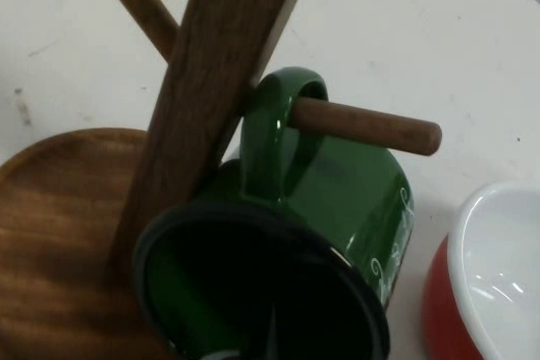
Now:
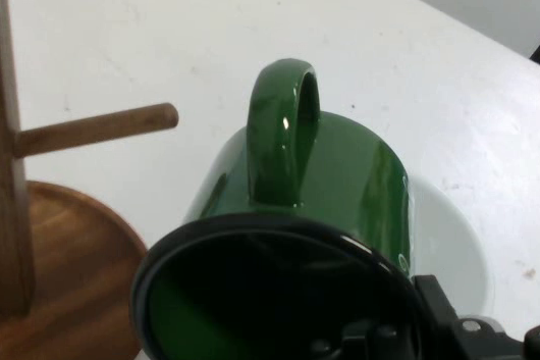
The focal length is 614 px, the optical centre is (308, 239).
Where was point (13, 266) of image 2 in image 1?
hidden
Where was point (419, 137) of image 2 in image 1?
out of view
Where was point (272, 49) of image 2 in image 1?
[447, 61]
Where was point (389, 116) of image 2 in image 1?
out of view
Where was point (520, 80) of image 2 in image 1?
out of view
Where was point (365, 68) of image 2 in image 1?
[533, 103]
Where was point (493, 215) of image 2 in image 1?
out of view
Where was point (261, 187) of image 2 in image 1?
moved
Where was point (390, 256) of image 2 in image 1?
moved
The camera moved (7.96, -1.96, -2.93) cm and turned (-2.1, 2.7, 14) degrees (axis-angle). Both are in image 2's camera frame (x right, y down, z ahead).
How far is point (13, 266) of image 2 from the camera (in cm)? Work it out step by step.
Match in image 1: hidden, so can't triangulate
Estimated depth: about 29.5 cm
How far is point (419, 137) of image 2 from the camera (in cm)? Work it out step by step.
Match in image 1: out of view, so can't triangulate
Estimated depth: about 53.4 cm
